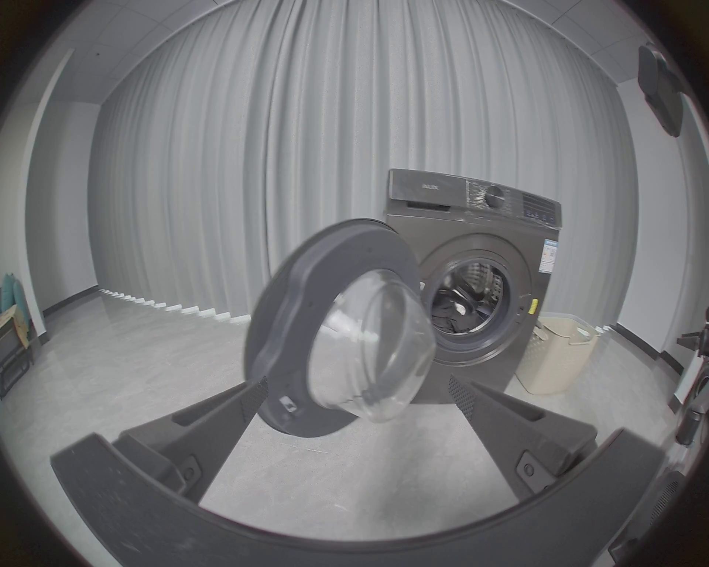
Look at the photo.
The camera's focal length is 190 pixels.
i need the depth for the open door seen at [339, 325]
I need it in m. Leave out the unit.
0.263
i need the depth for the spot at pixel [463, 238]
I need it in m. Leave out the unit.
0.484
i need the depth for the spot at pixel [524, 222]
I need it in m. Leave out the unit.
0.428
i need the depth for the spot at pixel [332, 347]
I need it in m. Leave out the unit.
0.259
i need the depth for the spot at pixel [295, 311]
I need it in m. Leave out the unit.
0.226
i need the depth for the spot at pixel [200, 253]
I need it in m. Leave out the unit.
1.117
